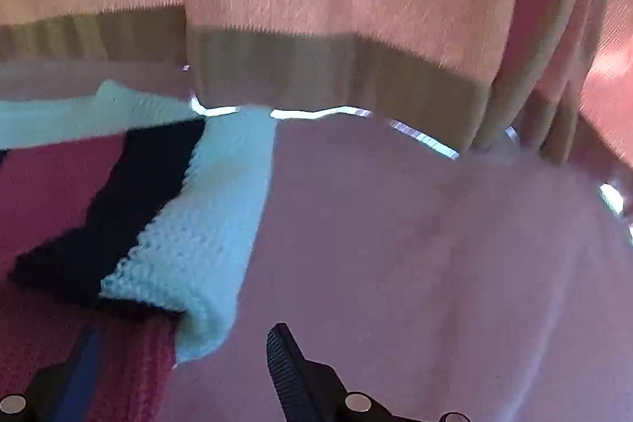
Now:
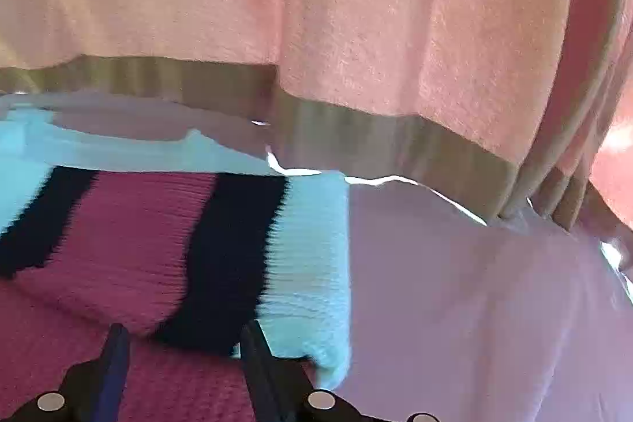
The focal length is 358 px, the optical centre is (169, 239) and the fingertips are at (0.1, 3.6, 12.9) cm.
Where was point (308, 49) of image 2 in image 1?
out of view
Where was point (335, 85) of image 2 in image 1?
[242, 7]
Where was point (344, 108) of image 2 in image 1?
[258, 32]
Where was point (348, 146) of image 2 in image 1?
[272, 76]
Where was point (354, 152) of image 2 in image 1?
[280, 81]
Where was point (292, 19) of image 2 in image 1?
out of view
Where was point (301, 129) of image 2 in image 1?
[213, 62]
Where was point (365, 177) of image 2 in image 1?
[303, 110]
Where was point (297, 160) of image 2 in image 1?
[217, 97]
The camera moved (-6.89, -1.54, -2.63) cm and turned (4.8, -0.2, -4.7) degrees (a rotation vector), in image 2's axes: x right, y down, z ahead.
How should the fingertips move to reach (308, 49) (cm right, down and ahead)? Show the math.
Match in image 1: out of view, so can't triangulate
Depth ≈ 24.0 cm
Right of the camera ≈ 11.1 cm
Down from the camera ≈ -15.1 cm
From the fingertips = (right, down, depth) − fingertips = (11.1, -15.1, 24.0) − (0.1, 3.6, 12.9) = (11.0, -18.7, 11.1) cm
Between the fingers? no
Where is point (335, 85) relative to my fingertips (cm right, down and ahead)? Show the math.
Match in image 1: (242, 7)
Lens distortion: too large to triangulate
Depth ≈ 25.2 cm
Right of the camera ≈ 13.7 cm
Down from the camera ≈ -12.7 cm
From the fingertips = (right, down, depth) − fingertips = (13.7, -12.7, 25.2) − (0.1, 3.6, 12.9) = (13.6, -16.3, 12.3) cm
Between the fingers? no
